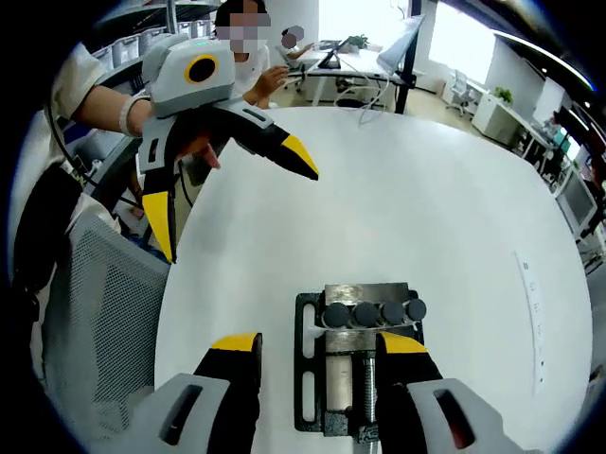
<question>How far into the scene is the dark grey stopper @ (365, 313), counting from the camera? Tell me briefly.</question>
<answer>Looks like 0.137 meters.</answer>
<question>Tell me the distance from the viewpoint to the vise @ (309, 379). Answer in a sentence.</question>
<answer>It's roughly 0.160 meters from the lens.</answer>
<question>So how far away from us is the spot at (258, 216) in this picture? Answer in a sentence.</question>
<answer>I'd estimate 0.267 meters.</answer>
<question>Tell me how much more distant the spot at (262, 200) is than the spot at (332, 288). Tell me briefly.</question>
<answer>Estimated 0.113 meters.</answer>
